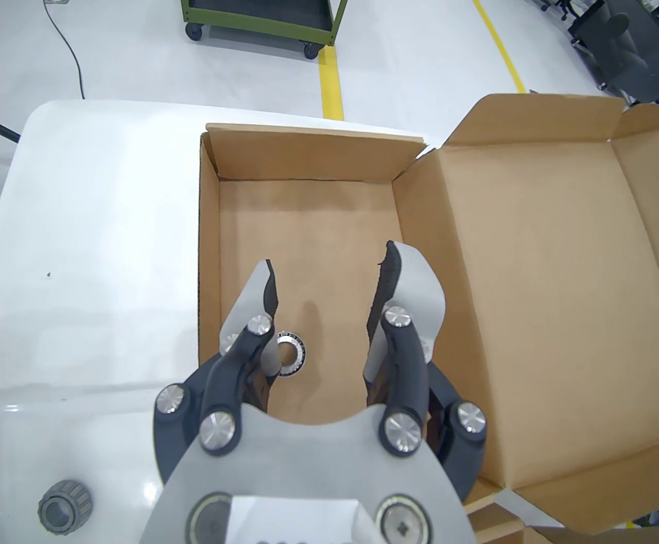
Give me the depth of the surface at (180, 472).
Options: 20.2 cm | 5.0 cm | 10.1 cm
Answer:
5.0 cm
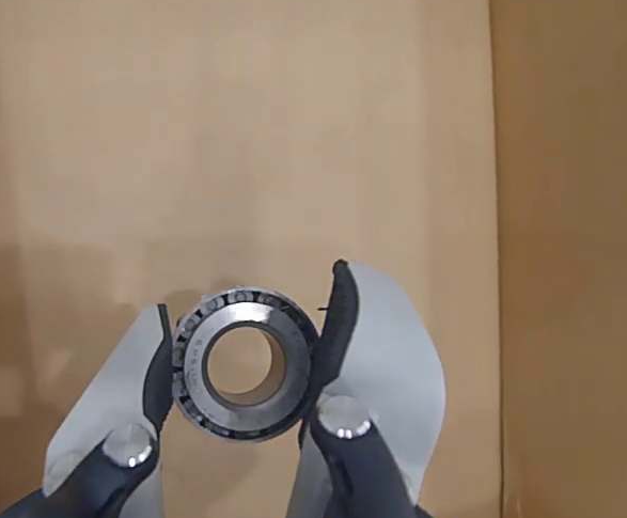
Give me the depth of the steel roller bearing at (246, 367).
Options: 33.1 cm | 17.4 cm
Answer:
17.4 cm
